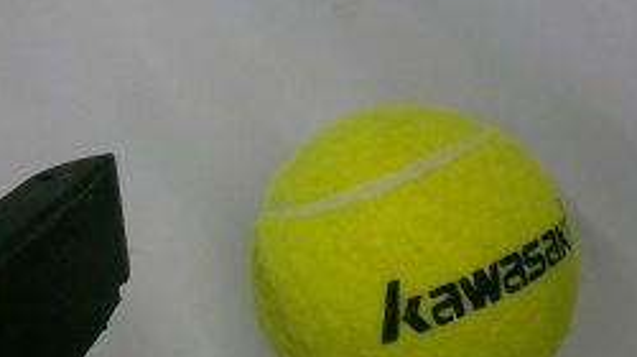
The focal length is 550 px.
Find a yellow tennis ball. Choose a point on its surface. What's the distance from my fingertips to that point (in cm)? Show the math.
Where the fingertips would meet: pixel (388, 182), depth ≈ 11.2 cm
Yellow tennis ball: pixel (416, 266), depth ≈ 8.7 cm
Forward = object depth − fingertip depth = 8.7 − 11.2 = -2.5 cm
Right of the fingertips ≈ 0.2 cm
Down from the fingertips ≈ 1.1 cm
Straight-line distance = √(forward² + right² + down²) = √((-2.5)² + 0.2² + 1.1²) = 2.7 cm
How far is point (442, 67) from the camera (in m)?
0.17
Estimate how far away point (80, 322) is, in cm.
7.5
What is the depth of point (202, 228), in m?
0.15
